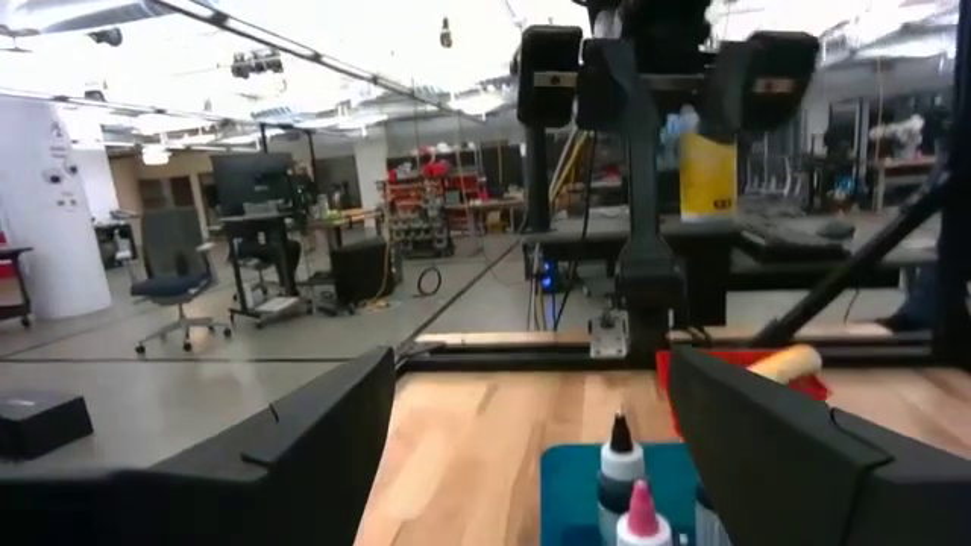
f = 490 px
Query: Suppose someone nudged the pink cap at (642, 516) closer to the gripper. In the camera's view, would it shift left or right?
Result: Left.
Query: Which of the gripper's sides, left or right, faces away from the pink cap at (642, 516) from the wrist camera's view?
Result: Left.
